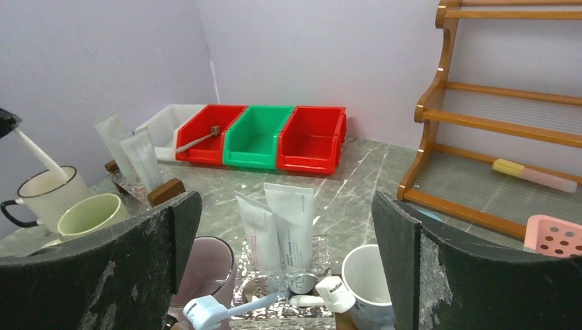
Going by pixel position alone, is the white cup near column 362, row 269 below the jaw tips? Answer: yes
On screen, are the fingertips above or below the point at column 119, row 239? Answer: above
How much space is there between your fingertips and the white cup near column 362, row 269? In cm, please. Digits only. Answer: 21.8
